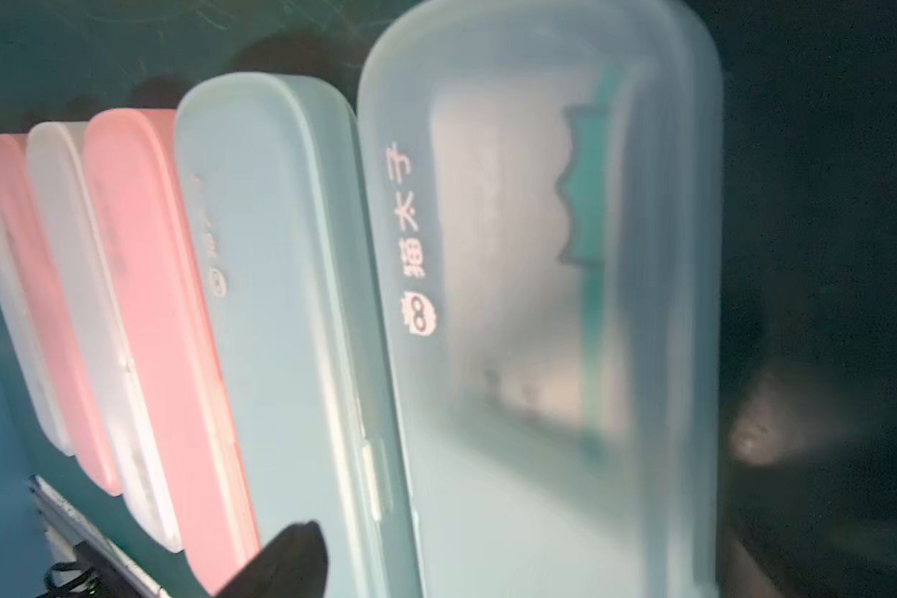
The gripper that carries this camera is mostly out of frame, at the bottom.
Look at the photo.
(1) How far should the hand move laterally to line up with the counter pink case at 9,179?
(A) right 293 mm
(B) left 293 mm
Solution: (B)
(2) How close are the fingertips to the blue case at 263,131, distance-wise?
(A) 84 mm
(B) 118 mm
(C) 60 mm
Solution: (B)
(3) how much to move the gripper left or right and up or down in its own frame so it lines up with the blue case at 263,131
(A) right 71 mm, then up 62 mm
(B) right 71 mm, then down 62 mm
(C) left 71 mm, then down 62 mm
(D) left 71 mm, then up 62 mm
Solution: (D)
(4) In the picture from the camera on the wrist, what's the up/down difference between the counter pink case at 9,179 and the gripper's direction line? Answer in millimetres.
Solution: up 10 mm
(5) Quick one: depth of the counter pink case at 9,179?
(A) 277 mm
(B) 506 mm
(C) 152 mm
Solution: (A)
